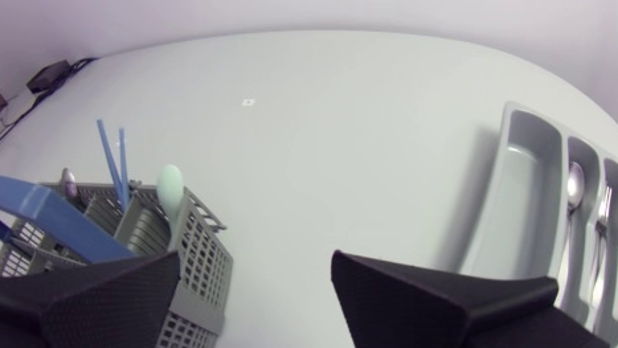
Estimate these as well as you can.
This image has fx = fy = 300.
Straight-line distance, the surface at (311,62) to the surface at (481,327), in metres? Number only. 0.512
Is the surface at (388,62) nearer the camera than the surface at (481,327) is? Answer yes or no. No
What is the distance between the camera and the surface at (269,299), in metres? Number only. 0.257
